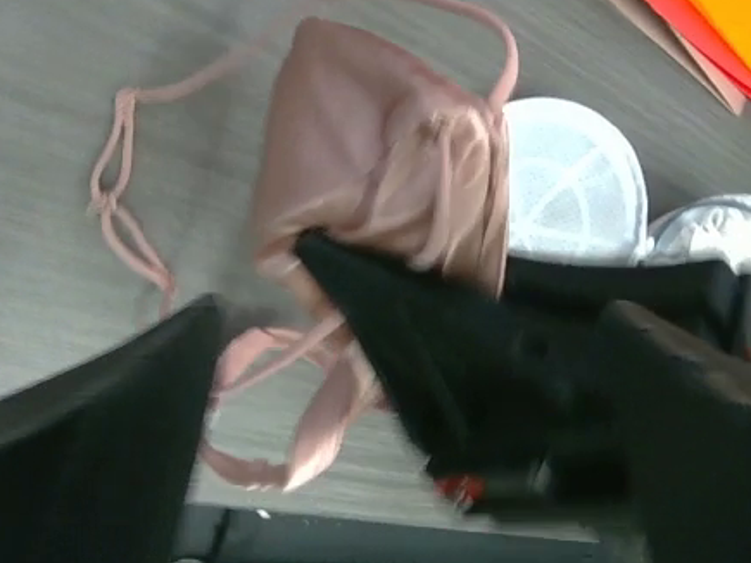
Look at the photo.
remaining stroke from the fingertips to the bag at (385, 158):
5 centimeters
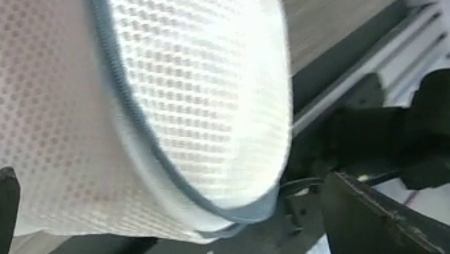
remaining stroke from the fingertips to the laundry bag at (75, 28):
5 centimeters
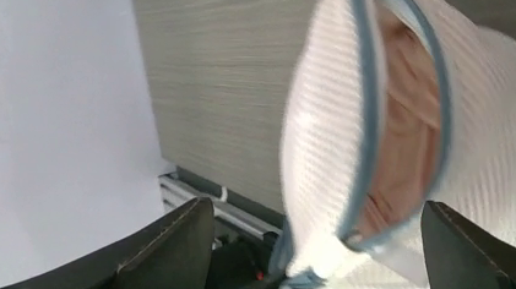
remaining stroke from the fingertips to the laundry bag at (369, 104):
5 centimeters
